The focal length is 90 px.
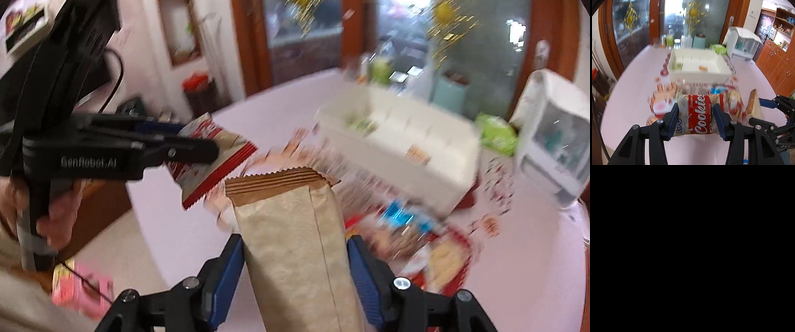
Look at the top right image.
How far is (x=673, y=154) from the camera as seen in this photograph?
0.690 feet

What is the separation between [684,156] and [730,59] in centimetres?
76.0

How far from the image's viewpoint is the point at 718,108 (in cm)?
10.1

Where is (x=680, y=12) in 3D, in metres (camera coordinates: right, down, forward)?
(-0.112, -0.595, 0.551)

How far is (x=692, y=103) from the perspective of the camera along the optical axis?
0.114m

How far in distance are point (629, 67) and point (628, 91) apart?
22.2 centimetres

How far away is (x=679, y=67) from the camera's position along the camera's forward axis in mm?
500

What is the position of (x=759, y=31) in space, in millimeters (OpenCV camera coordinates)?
(2366, -1864, 2002)

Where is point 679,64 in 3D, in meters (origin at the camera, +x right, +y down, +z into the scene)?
(-0.088, -0.107, 0.514)

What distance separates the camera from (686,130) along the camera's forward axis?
10.2 cm

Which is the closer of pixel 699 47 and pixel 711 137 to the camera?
pixel 711 137

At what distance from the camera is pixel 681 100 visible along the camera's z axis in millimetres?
114

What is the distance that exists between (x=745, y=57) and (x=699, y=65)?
1.488 ft

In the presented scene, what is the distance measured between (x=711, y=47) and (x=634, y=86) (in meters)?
0.668

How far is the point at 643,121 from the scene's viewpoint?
0.898 feet

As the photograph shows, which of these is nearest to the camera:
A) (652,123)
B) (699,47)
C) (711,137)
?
(652,123)

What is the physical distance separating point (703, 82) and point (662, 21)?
654mm

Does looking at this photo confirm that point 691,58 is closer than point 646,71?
No

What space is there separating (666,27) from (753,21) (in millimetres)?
857

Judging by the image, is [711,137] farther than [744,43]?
No

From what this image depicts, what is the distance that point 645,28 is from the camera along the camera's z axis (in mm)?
1645

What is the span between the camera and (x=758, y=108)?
0.445ft

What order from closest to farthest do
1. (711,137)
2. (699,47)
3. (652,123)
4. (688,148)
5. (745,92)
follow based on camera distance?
(652,123) → (688,148) → (711,137) → (745,92) → (699,47)
